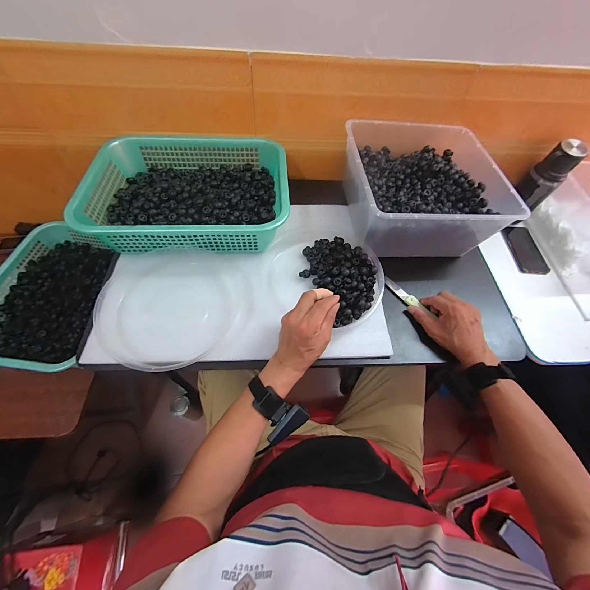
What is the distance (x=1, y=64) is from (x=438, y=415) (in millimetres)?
1621

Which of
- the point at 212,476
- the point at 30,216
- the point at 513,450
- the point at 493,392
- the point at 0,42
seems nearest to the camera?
the point at 212,476

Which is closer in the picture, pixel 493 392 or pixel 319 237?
pixel 493 392

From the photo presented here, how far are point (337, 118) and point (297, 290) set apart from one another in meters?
0.42

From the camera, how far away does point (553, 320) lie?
68.4cm

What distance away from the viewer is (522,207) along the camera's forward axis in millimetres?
495

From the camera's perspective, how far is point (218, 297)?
51.1cm

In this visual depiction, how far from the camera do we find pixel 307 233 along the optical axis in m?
0.61

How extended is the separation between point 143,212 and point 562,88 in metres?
0.90

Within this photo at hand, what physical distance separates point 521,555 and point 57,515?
1.26 meters

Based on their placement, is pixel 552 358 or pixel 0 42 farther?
pixel 552 358

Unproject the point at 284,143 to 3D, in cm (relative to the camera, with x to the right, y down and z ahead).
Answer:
(-2.5, -36.7, 65.0)

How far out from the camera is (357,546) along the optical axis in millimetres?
243

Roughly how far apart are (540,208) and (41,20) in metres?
1.22

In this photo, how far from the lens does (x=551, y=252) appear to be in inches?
30.01

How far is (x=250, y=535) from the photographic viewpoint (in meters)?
0.23

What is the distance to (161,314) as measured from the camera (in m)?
0.48

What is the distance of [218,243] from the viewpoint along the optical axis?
0.52 m

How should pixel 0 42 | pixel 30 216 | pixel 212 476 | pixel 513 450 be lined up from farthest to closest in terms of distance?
pixel 30 216
pixel 0 42
pixel 513 450
pixel 212 476

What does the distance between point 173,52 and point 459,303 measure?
681mm

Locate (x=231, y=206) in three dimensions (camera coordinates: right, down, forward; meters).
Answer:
(-0.130, -0.180, 0.546)

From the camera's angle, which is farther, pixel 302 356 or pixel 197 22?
pixel 197 22

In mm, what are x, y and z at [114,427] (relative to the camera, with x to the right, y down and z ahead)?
(-696, 512, 1033)
